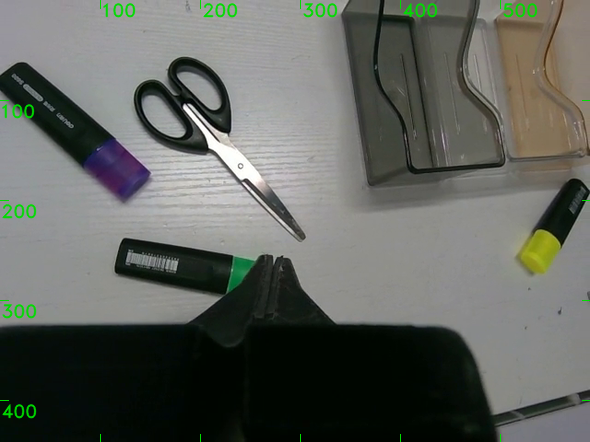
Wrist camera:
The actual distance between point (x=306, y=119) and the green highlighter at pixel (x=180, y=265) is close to 14.7 centimeters.
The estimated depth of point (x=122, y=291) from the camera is 23.7 centimeters.
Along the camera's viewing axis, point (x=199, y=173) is 25.8 centimeters out.
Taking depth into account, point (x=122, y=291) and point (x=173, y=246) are 4.5 centimeters apart.
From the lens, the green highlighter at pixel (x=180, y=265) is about 23.5 centimeters away.
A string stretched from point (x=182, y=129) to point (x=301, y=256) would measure 12.7 centimeters.
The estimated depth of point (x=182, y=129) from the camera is 25.7 centimeters.
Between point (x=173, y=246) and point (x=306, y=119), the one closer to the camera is point (x=173, y=246).
